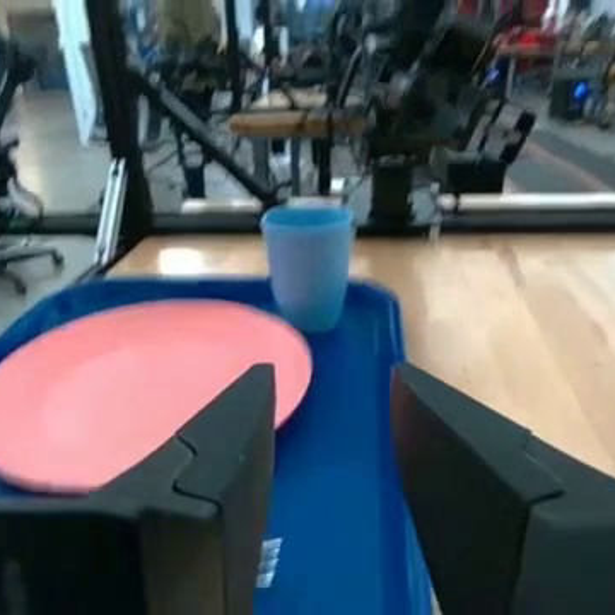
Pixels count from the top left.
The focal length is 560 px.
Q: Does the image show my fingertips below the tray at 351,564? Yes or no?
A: No.
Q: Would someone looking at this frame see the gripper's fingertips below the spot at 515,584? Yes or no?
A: No.
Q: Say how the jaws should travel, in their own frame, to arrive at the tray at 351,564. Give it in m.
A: Right 0.023 meters, down 0.148 meters, forward 0.104 meters.
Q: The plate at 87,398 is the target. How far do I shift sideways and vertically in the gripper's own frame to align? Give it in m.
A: Left 0.150 meters, down 0.147 meters.
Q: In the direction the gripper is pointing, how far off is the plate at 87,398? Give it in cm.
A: 25.6 centimeters.
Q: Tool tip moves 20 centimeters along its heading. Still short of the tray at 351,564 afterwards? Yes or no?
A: No.
